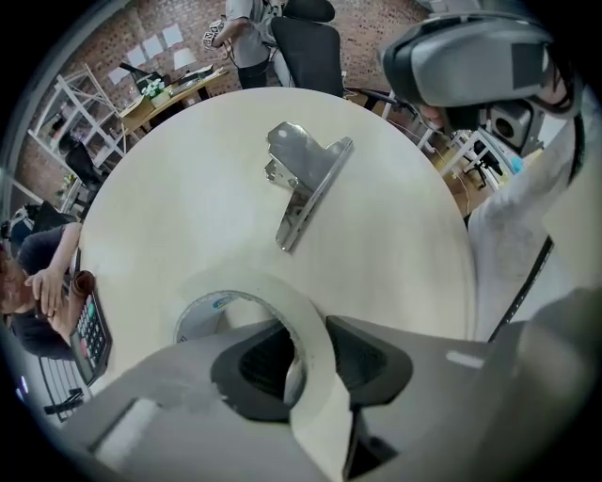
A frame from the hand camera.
depth from camera for the table at (188, 198)
Tell me briefly.

In this image, the depth of the table at (188, 198) is roughly 15.4 centimeters.

Who's farther from the camera here, point (294, 175) or point (340, 150)? Tell me briefly.

Checking point (294, 175) against point (340, 150), the farther from the camera turns out to be point (340, 150).

Where along the depth axis is point (243, 188), counting from the camera? Tell me briefly.

From the viewpoint of this photo, point (243, 188) is 15.6 centimeters away.

